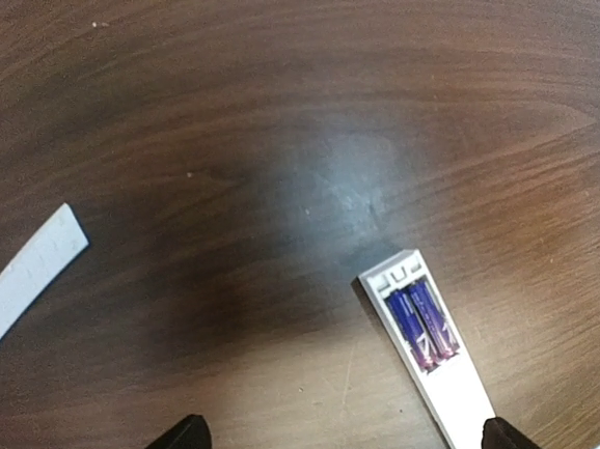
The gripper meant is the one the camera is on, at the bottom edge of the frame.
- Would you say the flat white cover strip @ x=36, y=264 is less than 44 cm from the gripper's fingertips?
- Yes
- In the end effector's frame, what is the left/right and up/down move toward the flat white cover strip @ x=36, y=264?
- 18.1 cm to the left, 2.1 cm up
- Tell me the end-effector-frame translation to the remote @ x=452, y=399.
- 5.7 cm to the right, 5.1 cm down, 6.2 cm forward
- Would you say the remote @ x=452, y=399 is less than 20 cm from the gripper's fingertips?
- Yes
